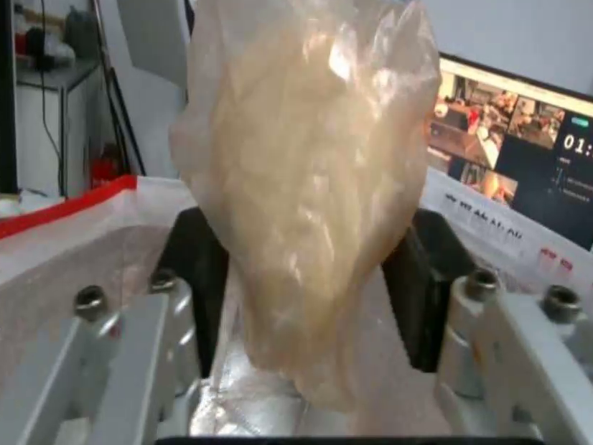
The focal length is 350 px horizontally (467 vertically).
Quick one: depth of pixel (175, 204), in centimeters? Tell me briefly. In camera coordinates, pixel (175, 204) has a depth of 28 centimeters.
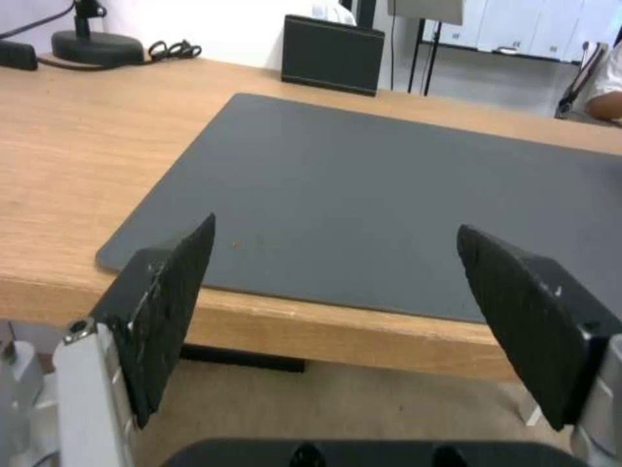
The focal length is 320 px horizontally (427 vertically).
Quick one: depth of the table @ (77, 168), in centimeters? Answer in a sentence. In camera coordinates, the table @ (77, 168) has a depth of 27 centimeters.
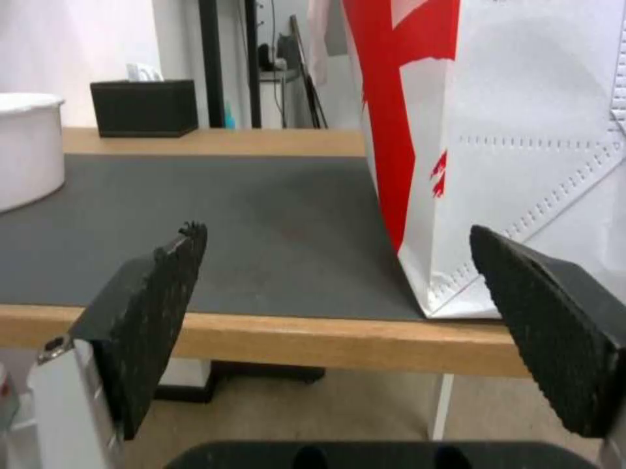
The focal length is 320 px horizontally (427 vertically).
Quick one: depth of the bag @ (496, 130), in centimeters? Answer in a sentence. In camera coordinates, the bag @ (496, 130) has a depth of 21 centimeters.
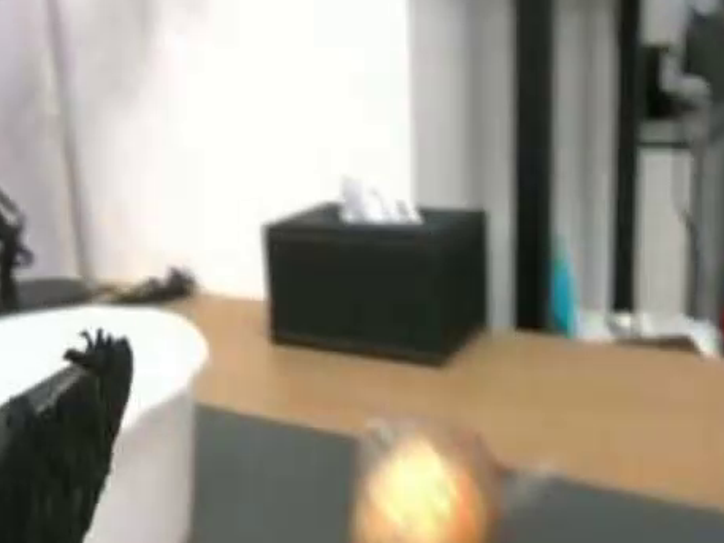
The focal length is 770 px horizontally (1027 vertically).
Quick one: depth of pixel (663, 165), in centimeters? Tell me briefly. In camera coordinates, pixel (663, 165) has a depth of 177 centimeters.
